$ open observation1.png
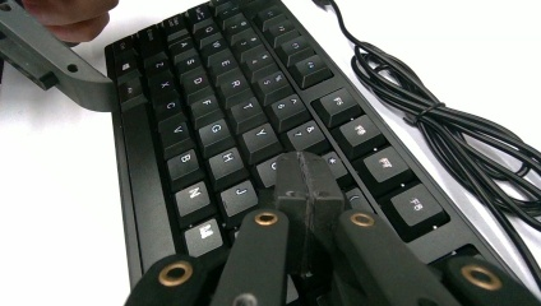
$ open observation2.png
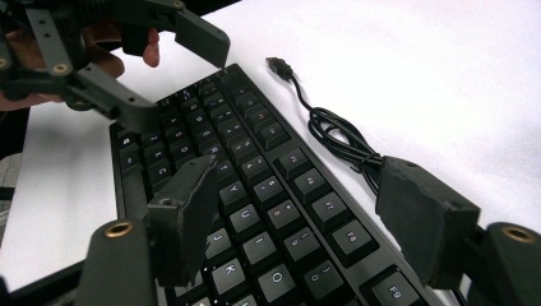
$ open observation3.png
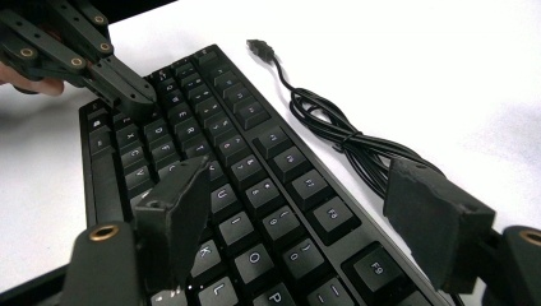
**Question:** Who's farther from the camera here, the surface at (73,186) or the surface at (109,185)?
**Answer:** surface at (73,186)

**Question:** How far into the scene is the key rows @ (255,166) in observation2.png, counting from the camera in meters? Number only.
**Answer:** 0.172

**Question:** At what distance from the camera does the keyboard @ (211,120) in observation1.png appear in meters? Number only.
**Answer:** 0.143

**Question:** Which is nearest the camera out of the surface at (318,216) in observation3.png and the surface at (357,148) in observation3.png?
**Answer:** surface at (318,216) in observation3.png

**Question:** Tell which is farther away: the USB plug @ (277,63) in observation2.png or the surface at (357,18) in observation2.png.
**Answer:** surface at (357,18) in observation2.png

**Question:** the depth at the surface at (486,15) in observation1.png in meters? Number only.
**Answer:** 0.179

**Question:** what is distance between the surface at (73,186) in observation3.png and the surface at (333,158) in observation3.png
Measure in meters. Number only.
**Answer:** 0.178

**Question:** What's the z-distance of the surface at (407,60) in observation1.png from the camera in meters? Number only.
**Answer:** 0.170

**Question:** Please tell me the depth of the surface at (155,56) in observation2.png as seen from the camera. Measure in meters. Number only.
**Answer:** 0.214

